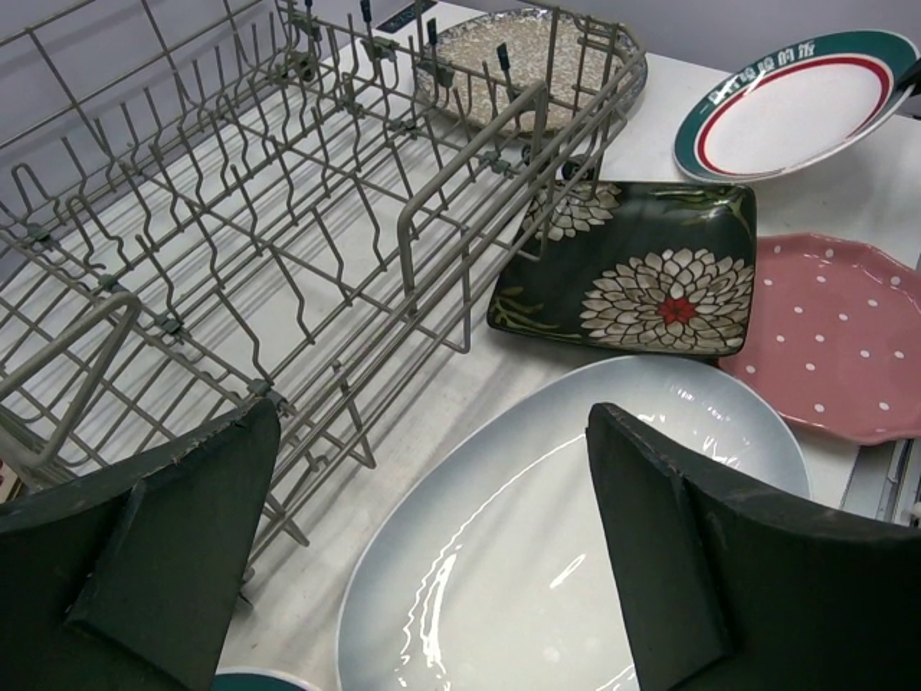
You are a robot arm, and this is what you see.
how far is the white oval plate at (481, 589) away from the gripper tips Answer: 0.237 m
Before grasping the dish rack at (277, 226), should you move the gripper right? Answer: No
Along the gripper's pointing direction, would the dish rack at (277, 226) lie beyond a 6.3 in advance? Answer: Yes
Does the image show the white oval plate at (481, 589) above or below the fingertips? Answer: Below
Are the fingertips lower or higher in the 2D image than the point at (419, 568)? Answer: Higher
